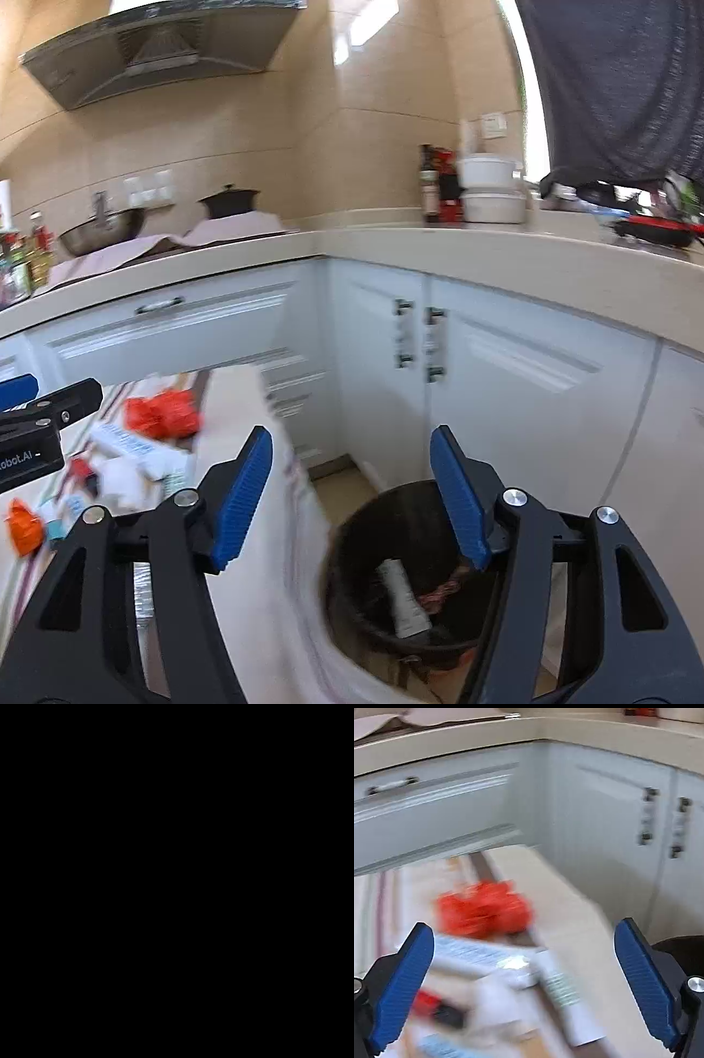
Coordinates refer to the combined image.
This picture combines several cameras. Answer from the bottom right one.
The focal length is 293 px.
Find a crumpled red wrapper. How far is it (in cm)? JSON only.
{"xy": [484, 910], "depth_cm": 27.7}
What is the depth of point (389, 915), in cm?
32.5
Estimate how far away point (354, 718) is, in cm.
90.2
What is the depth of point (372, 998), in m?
0.07
